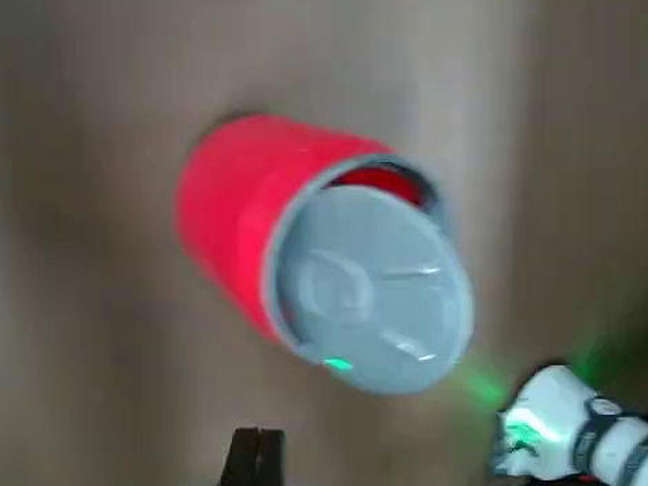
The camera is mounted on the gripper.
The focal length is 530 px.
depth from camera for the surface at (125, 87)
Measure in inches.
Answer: About 18.4 inches
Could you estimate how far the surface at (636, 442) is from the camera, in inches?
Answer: About 31.4 inches
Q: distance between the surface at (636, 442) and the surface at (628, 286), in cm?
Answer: About 31.2 centimeters
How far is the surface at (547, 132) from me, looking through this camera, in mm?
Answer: About 764 millimeters
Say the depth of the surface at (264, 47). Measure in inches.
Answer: About 20.6 inches
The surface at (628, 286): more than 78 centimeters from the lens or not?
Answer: Yes
